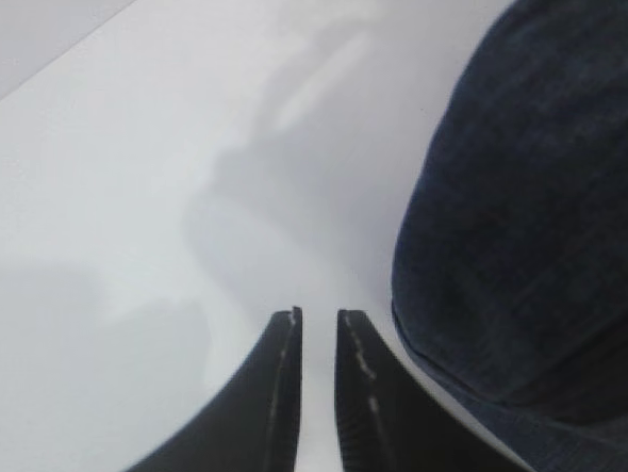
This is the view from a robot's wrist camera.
Q1. If I'm looking through this camera, how far away is point (x=160, y=461)? Round it.
A1. 7 centimetres

Q2. What is the distance between the camera and point (x=145, y=32)? Round it.
A2. 32 centimetres

Q3. What's the camera depth reading for point (x=299, y=260)? Round it.
A3. 23 centimetres

Q4. Compute the depth of point (x=260, y=181) in camera coordinates. Round it.
A4. 25 centimetres

Q5. Which is the closer of the two, point (x=351, y=377) or point (x=350, y=204)?
A5. point (x=351, y=377)

Q6. Can you tell how far point (x=351, y=449) is from the camera? Round it.
A6. 9 centimetres

Q7. Let me check the distance from point (x=260, y=181) to point (x=350, y=204). Round it.
A7. 5 centimetres

